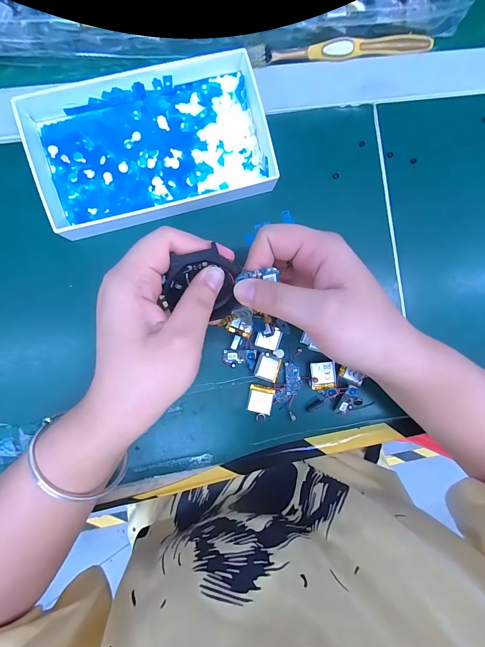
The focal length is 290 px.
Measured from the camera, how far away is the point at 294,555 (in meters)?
0.21

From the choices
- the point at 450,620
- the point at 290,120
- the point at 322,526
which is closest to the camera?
the point at 450,620

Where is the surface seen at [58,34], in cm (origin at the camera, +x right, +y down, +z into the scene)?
(-14.4, -22.7, 23.0)

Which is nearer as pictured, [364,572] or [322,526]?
[364,572]

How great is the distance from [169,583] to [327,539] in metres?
0.12

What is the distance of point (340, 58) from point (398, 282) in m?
0.20

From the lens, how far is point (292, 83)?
254 millimetres

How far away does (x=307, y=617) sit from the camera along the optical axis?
0.18 m

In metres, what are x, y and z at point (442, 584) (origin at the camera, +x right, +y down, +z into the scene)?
(0.117, 0.152, 0.170)

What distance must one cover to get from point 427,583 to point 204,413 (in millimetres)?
181

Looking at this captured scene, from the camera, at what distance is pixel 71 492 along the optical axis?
0.566 feet

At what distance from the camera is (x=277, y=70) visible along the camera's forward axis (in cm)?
25.2

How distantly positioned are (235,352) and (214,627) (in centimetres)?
17.4

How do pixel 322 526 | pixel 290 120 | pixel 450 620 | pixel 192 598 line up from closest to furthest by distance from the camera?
pixel 450 620, pixel 192 598, pixel 322 526, pixel 290 120

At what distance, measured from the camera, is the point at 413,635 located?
15.8 centimetres

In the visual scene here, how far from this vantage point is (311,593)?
190mm

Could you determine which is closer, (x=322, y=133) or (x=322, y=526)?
(x=322, y=526)

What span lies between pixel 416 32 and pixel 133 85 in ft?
0.87

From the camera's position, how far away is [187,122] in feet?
0.79

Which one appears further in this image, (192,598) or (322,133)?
(322,133)

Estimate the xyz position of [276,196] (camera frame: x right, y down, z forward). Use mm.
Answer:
(31, -113, 260)

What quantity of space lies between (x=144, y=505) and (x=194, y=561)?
0.21m

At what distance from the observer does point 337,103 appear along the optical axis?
260 millimetres
